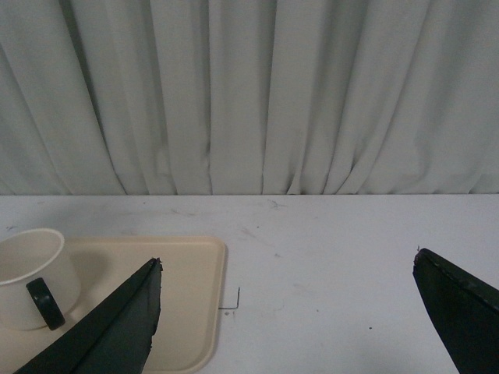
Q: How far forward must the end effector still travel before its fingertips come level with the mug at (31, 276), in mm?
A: ~156mm
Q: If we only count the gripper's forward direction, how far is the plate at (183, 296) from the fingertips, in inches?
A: ~8.3in
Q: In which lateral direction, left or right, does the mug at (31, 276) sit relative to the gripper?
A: Left
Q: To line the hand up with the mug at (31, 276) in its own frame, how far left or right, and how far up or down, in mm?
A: Left 236mm and down 169mm
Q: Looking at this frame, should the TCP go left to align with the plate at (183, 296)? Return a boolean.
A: True
